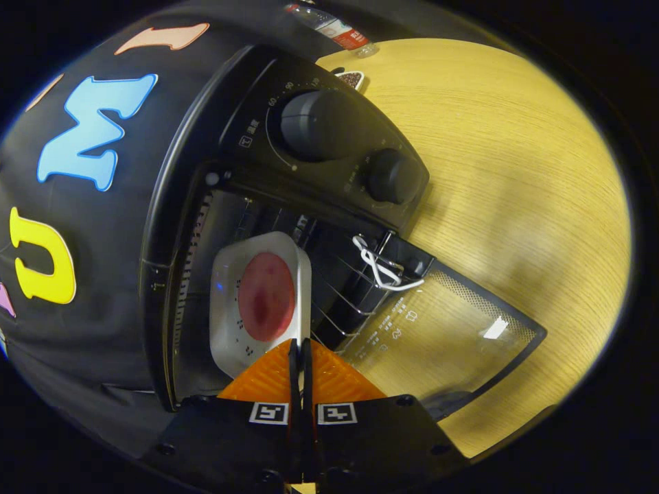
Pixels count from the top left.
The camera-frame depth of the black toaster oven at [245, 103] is 65 mm.
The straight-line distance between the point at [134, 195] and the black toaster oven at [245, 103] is 505 mm.
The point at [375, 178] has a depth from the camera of 118 mm.
